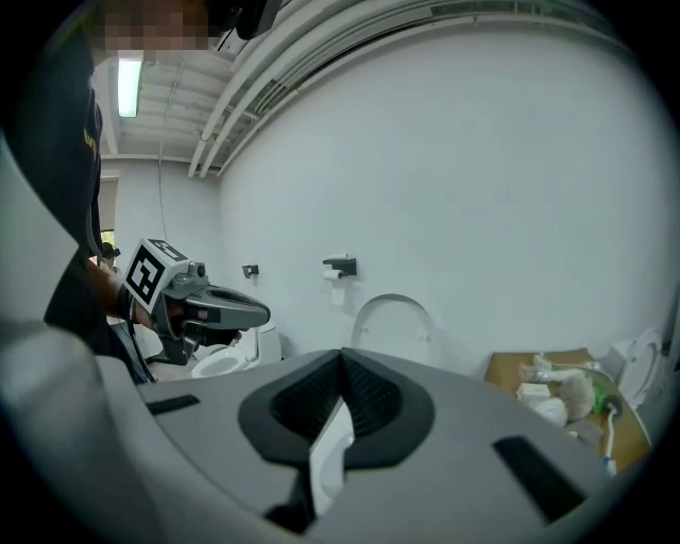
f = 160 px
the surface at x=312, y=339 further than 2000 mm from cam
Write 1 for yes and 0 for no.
0

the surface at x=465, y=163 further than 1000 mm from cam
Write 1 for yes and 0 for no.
0

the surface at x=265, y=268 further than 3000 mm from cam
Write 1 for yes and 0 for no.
0

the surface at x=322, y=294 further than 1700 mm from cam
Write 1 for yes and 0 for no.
0

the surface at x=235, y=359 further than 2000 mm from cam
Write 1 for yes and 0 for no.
0

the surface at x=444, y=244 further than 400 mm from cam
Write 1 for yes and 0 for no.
1

